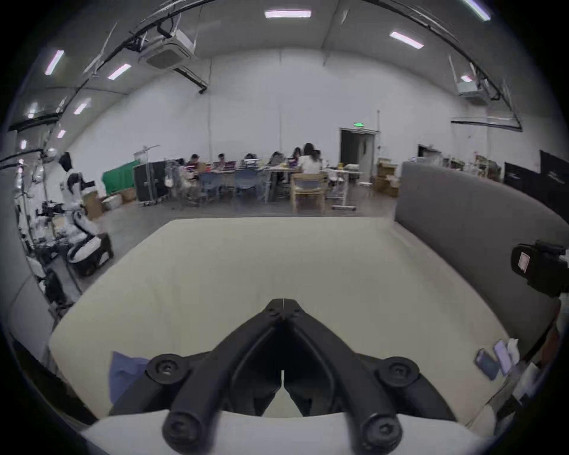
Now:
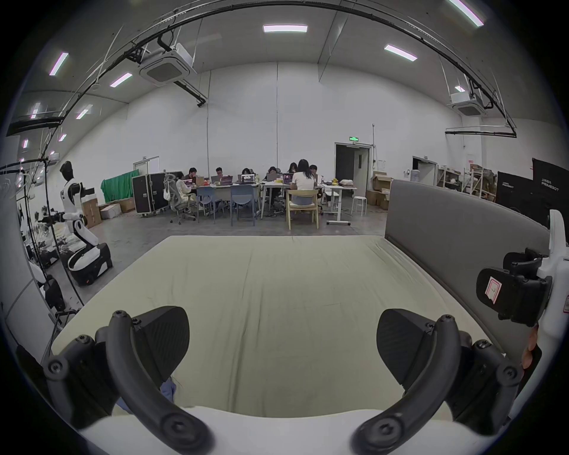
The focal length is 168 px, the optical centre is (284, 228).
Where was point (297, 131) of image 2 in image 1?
[301, 116]
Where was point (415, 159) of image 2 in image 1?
[420, 147]
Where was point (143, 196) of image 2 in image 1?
[144, 185]
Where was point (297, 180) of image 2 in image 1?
[303, 164]
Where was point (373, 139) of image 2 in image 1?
[378, 126]
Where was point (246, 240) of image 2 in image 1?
[253, 221]
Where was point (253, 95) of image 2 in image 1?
[255, 81]
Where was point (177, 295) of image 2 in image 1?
[180, 278]
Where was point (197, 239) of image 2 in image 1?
[201, 222]
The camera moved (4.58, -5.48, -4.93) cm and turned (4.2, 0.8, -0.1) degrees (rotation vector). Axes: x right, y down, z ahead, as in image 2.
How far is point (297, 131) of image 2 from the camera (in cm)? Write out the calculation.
Same point in image 1: (301, 116)
Lens distortion: too large to triangulate
Depth by eye ~ 526.9 cm
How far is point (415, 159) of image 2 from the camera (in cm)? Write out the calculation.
Same point in image 1: (420, 147)
Lens distortion: too large to triangulate
Depth by eye ~ 571.3 cm
